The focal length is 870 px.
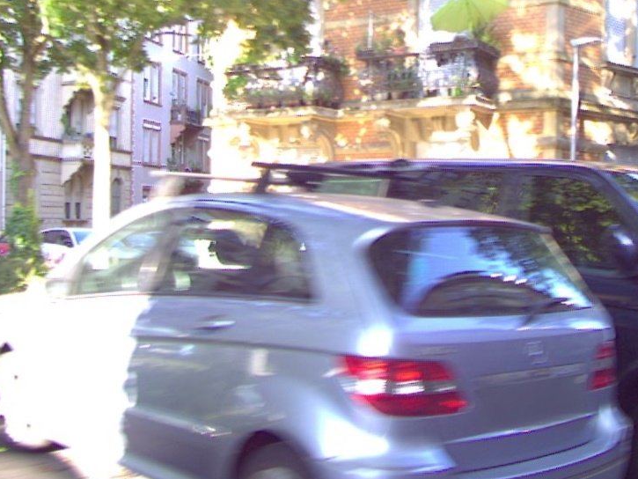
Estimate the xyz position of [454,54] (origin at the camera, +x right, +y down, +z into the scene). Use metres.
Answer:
(2.54, -3.34, 16.37)

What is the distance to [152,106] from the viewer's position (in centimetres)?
5094

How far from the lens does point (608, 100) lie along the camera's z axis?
17.0 m

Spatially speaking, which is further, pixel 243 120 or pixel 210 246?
pixel 243 120

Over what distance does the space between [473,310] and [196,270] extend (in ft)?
4.55

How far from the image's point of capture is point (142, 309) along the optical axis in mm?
4325

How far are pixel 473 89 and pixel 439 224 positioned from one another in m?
13.9

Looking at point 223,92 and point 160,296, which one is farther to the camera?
point 223,92

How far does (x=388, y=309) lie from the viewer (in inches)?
124

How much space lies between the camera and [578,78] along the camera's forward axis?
1600 centimetres

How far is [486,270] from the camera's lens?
13.6 feet

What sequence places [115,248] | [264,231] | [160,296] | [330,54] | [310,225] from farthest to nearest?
[330,54], [115,248], [160,296], [264,231], [310,225]

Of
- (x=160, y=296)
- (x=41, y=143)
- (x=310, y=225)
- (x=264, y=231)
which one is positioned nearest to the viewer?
(x=310, y=225)

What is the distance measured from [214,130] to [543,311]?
17.5 meters

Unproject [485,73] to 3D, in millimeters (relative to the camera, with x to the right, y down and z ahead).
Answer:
(3206, -3087, 16851)

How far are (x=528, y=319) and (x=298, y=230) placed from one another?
1012 mm

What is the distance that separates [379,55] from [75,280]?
42.3ft

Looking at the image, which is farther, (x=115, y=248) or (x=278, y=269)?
(x=115, y=248)

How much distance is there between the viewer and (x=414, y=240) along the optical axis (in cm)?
333

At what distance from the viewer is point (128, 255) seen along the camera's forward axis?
4.64 m

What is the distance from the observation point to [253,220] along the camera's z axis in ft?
13.0

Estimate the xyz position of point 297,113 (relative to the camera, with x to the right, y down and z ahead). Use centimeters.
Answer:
(-44, -256, 1842)

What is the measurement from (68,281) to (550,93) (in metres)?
12.7
